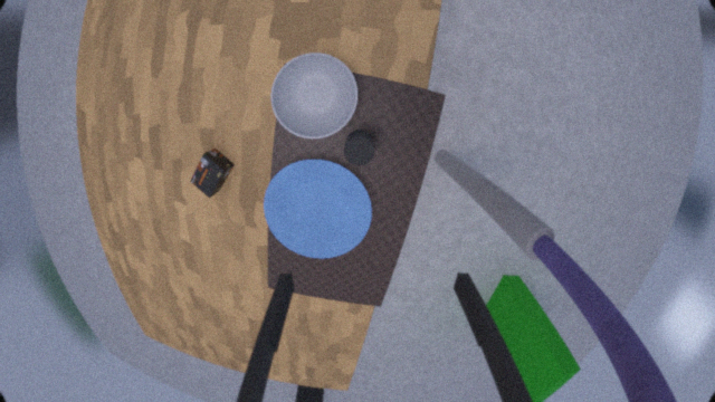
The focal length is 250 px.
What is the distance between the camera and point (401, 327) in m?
1.719

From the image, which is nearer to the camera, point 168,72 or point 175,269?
point 168,72

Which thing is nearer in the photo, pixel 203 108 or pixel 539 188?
pixel 203 108

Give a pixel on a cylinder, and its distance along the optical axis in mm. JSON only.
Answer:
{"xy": [359, 147], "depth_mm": 342}

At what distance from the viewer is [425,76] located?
36.6cm

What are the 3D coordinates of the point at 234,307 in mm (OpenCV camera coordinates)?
(-331, 286, 578)

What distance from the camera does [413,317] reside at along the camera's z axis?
1673mm

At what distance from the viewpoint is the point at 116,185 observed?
43.9cm

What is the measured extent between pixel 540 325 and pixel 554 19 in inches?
70.22

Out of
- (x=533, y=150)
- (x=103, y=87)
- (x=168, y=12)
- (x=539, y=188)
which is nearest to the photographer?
(x=168, y=12)

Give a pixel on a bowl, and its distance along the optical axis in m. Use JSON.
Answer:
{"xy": [314, 95], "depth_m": 0.375}

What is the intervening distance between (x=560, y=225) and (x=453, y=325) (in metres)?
1.121

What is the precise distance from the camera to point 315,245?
47.8 cm

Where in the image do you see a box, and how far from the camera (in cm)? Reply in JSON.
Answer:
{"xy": [211, 172], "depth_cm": 38.7}

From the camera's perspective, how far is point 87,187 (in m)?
0.438

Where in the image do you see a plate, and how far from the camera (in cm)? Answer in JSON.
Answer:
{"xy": [317, 209], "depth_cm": 45.4}

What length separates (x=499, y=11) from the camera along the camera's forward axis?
88.6cm

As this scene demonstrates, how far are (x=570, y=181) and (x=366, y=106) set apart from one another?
163.9 centimetres

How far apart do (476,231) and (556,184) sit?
0.647m

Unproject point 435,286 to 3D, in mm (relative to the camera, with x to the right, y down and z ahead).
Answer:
(514, 566, 1549)

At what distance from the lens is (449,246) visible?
1422 millimetres
